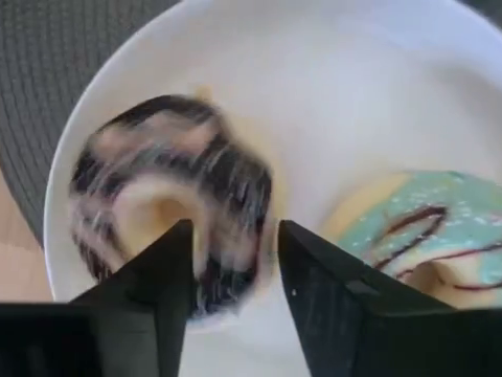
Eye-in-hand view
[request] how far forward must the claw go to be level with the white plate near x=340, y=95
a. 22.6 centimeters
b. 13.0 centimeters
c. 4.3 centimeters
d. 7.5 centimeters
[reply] c.
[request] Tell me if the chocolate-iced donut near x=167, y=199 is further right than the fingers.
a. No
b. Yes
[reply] a.
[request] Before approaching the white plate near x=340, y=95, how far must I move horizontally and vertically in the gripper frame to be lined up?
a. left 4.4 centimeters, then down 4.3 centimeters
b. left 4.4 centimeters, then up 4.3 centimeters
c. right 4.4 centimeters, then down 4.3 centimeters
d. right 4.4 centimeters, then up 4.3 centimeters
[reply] d.
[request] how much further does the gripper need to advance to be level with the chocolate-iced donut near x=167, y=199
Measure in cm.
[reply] 0.7 centimeters.
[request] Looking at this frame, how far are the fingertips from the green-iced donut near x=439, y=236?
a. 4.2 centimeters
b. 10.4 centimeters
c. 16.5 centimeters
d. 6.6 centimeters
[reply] d.
